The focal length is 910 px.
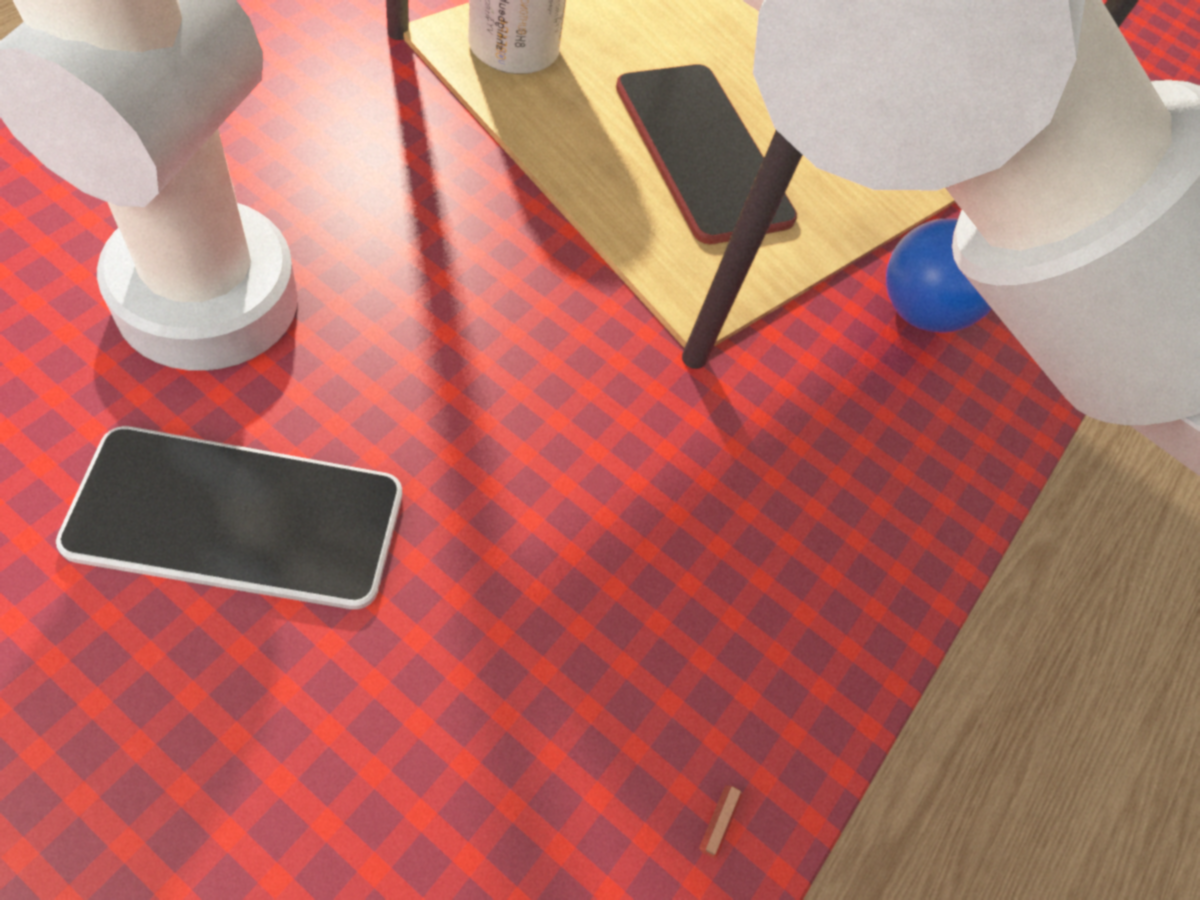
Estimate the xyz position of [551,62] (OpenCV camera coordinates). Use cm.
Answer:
(-3.2, -25.9, 61.0)

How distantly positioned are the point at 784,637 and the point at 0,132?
1.705 feet

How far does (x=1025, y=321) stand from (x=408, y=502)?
11.67 inches

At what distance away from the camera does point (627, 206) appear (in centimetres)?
56.7

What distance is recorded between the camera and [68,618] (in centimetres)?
40.0

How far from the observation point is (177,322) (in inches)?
17.36

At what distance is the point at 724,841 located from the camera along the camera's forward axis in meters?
0.400

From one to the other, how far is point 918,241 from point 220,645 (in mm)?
425

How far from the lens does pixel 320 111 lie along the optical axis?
1.873ft

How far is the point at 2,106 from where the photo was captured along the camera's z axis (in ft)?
1.137

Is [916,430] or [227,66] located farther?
[916,430]

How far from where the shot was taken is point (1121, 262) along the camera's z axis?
0.232 meters

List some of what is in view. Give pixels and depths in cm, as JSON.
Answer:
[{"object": "phone", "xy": [698, 147], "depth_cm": 59.1}]

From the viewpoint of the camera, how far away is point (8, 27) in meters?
1.822

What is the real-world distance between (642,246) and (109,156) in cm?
29.6

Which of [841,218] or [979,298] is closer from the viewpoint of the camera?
[979,298]

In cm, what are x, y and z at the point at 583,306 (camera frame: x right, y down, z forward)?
(-1.0, -8.4, 53.0)

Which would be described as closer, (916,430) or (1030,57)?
(1030,57)
